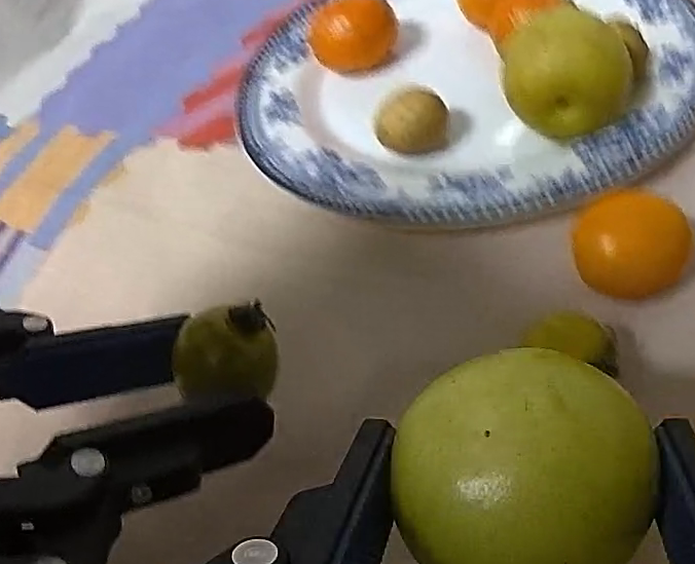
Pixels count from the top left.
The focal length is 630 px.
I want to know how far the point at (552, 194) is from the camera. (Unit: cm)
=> About 20 cm.
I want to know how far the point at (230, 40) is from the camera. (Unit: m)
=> About 0.36 m.
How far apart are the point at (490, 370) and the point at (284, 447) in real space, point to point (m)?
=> About 0.10 m.
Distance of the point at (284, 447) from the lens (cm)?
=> About 19 cm.
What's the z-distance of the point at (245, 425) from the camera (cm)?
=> About 14 cm.
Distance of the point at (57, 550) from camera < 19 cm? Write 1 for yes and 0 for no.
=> 1
